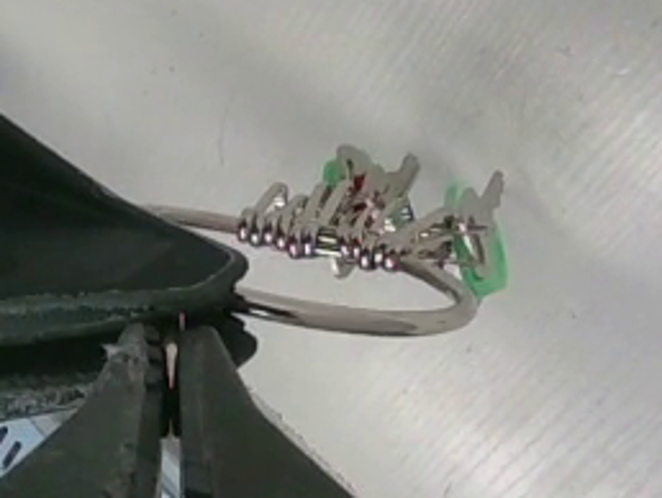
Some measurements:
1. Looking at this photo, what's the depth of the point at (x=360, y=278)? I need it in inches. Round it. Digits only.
15
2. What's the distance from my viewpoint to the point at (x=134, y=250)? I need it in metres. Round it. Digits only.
0.16
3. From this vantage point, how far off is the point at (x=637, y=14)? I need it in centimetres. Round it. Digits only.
34
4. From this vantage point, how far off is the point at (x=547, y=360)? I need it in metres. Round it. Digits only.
0.35
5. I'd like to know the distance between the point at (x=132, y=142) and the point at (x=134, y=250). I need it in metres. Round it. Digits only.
0.26
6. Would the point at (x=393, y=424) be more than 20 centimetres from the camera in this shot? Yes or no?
yes
